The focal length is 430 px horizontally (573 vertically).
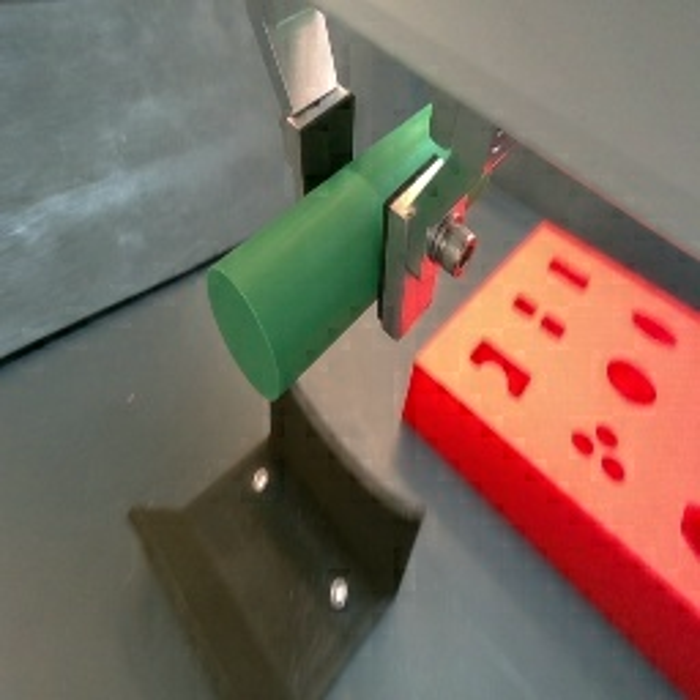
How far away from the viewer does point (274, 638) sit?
0.769ft

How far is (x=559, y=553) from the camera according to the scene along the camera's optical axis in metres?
0.274

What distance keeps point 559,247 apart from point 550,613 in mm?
260

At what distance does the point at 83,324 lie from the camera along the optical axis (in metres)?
0.357

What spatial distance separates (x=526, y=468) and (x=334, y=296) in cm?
20.7

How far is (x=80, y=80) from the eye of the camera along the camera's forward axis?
36.6cm

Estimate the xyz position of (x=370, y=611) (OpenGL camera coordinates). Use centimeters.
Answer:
(1.7, -11.5, -24.8)

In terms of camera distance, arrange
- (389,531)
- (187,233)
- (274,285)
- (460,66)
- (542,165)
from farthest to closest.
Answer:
(542,165) → (187,233) → (389,531) → (274,285) → (460,66)

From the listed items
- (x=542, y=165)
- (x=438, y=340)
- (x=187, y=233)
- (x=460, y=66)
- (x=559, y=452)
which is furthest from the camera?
(x=542, y=165)

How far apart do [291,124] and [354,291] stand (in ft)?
0.140

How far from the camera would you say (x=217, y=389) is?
1.097 feet

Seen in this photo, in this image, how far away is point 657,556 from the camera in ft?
0.781

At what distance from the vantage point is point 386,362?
1.220 ft

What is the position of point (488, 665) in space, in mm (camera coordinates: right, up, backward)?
(84, -137, -244)

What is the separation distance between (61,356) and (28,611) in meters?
0.153

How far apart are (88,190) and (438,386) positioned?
31.5 cm

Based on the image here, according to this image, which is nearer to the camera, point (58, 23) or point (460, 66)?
point (460, 66)

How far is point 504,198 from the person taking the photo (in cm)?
56.2

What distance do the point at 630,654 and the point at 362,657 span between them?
0.164m

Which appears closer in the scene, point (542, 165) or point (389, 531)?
point (389, 531)

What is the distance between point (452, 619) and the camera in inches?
10.11

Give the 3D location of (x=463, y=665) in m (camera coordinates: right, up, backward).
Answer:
(0.070, -0.136, -0.243)

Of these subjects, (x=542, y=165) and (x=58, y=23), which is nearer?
(x=58, y=23)
